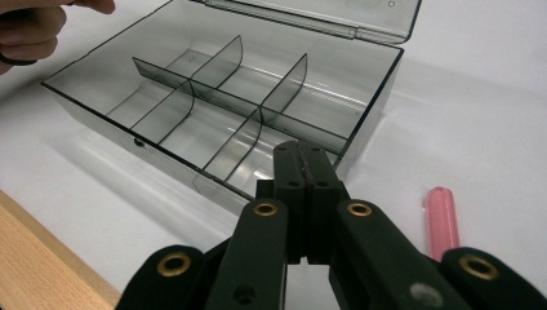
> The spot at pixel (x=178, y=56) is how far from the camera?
Around 24.8 cm
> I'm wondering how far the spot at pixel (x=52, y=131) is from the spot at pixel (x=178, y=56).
Around 11.5 cm
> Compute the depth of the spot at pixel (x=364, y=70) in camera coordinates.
Around 18.5 cm
